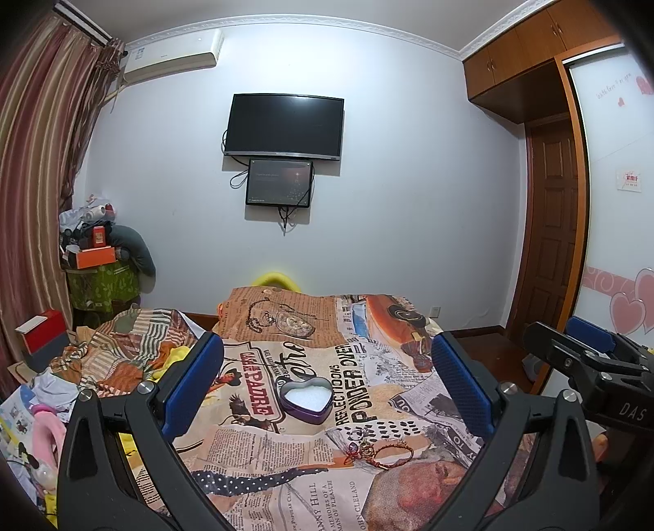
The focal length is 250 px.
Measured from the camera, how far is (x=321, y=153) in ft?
4.730

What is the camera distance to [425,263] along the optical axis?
1.752 m

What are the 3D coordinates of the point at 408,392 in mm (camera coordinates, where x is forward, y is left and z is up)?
(457, -170, -270)

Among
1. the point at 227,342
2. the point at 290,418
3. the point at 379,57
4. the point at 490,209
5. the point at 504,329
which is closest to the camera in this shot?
the point at 290,418

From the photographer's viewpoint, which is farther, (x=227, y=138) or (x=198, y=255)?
(x=198, y=255)

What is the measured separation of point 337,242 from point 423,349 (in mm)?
1023

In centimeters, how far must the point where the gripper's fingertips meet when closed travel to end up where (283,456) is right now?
30.7

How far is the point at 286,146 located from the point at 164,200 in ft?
3.002

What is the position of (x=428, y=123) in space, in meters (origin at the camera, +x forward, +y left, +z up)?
(1.551, -0.752, 1.039)

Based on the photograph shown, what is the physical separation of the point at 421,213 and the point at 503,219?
882 mm

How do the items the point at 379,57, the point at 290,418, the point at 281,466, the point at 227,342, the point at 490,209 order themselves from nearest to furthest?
the point at 281,466, the point at 290,418, the point at 227,342, the point at 379,57, the point at 490,209

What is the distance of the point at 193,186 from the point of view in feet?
4.732

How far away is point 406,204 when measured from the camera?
1.646 metres

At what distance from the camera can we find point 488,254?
1819 millimetres

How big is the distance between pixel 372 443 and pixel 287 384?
0.203 meters

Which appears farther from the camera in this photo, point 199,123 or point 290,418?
point 199,123

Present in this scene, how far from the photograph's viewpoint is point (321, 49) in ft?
4.415

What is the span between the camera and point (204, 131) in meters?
1.378

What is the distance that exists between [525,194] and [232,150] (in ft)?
7.891

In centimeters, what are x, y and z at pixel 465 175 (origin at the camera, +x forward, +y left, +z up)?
(166.1, -107.4, 68.1)

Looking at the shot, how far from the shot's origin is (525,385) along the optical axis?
1.165m

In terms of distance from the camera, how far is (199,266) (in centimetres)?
154.6

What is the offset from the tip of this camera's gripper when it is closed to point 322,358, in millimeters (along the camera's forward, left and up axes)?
(465, 12, -203)

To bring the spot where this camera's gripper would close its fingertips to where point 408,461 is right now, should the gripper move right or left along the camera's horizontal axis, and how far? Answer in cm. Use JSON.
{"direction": "right", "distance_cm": 11.0}

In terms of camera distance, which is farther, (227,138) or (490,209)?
(490,209)

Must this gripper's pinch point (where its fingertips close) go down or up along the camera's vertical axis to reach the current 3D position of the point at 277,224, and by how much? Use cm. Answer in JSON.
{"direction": "up", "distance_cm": 28.2}

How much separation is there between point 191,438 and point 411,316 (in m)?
0.828
